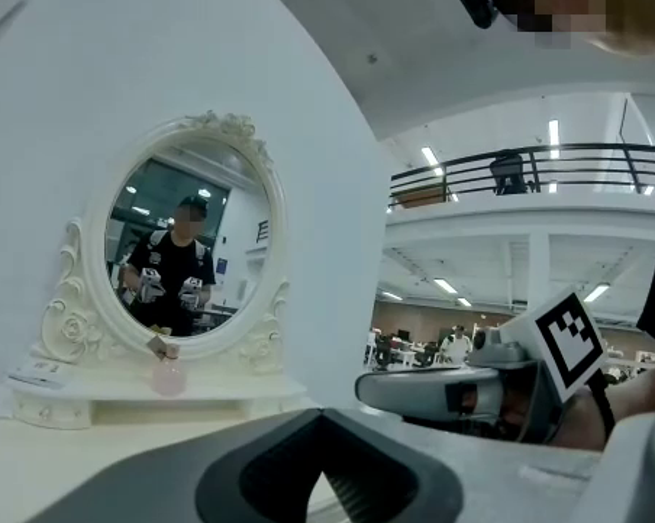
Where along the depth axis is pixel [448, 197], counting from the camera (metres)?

3.197 m.

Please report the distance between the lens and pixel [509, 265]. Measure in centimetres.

333.8 cm.

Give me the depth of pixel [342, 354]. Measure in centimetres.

92.1 cm.

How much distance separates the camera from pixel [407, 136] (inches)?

186.8 in.

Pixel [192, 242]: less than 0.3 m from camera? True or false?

False.

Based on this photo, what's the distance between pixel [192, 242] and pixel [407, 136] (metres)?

5.548 m.

